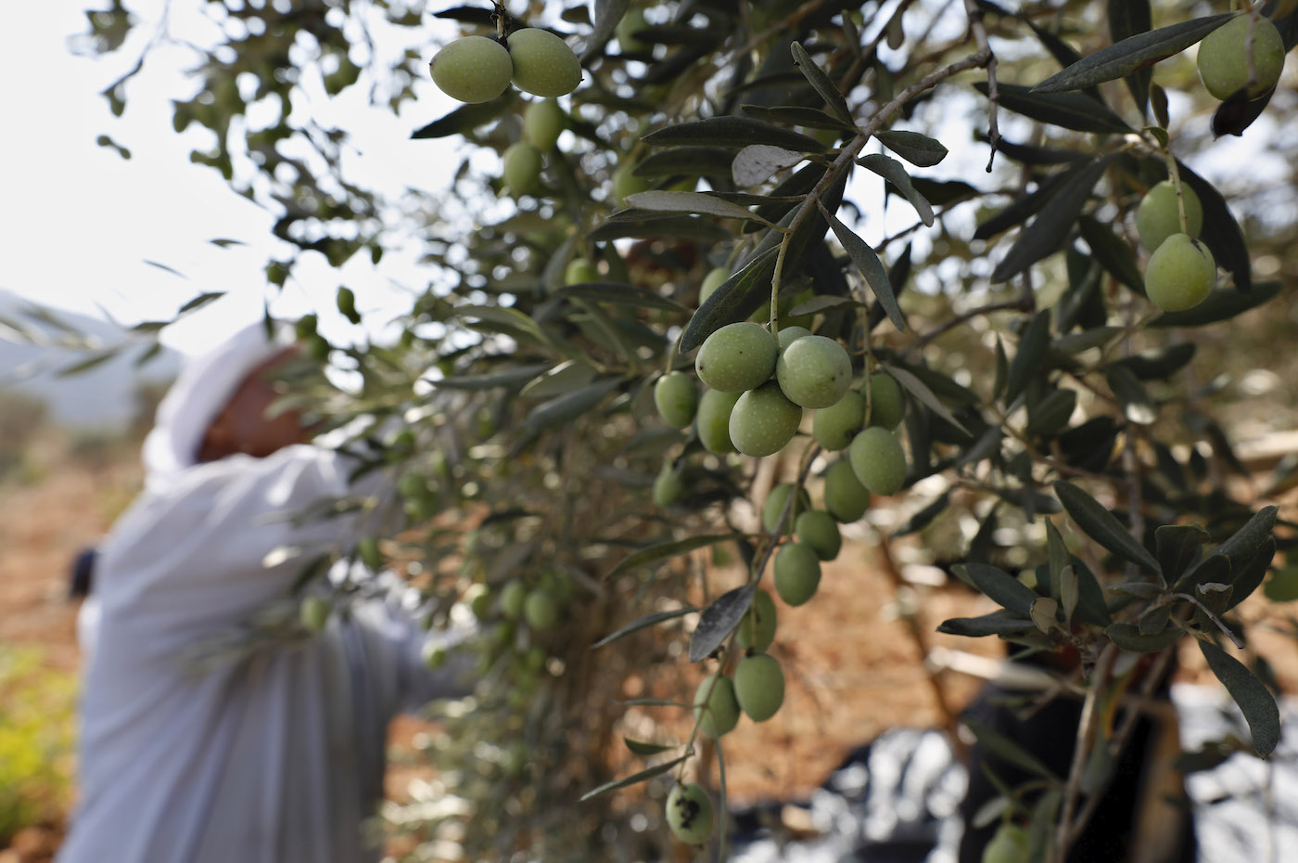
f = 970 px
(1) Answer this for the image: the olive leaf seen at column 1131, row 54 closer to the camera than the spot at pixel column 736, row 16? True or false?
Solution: true
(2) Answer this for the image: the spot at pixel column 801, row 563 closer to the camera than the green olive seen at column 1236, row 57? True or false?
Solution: false
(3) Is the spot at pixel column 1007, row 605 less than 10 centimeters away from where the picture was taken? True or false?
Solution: false
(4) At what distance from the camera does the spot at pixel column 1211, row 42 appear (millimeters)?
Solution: 223 millimeters, roughly.
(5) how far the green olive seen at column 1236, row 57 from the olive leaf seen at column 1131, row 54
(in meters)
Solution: ~0.022 meters
